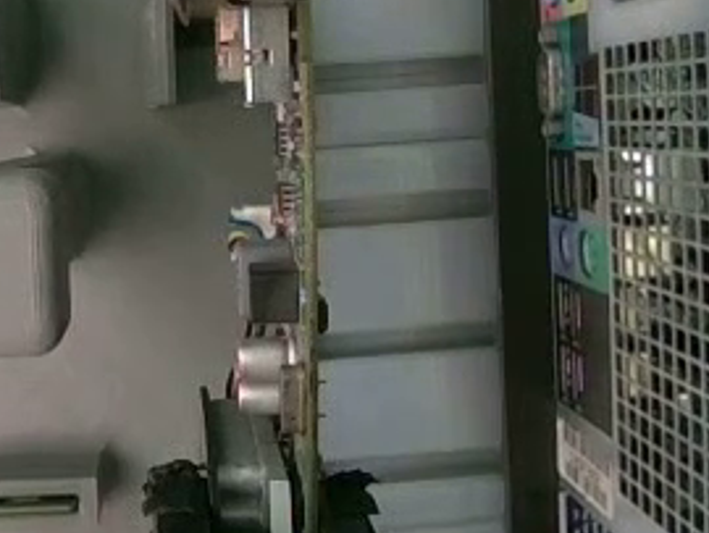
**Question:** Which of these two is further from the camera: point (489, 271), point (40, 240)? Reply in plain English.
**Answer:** Of point (489, 271) and point (40, 240), the more remote from the camera is point (489, 271).

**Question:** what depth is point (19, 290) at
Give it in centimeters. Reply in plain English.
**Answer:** The distance between the lens and point (19, 290) is 15.4 cm.

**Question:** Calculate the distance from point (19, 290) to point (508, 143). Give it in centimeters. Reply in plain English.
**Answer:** Going straight from point (19, 290) to point (508, 143) covers 17.3 cm.

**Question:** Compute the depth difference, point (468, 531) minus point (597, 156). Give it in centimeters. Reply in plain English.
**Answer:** Point (468, 531) sits deeper in the scene than point (597, 156), by 6.3 cm.

